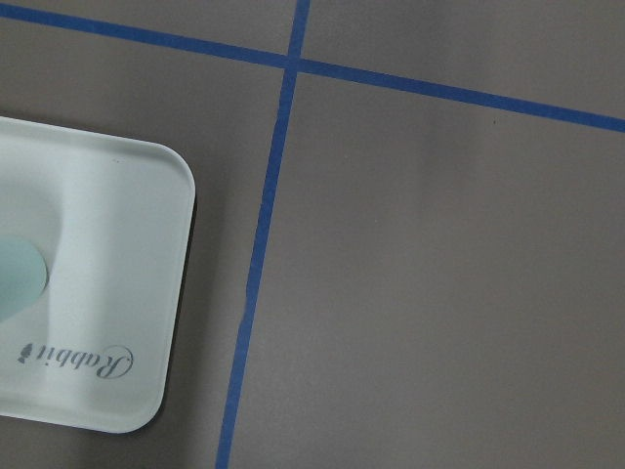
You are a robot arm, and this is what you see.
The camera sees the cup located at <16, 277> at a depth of 0.348 m.
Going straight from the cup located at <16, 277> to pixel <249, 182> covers 0.195 m.
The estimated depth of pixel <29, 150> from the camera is 0.344 m.
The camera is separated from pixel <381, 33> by 0.348 m.
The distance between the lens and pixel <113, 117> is 0.347 m.
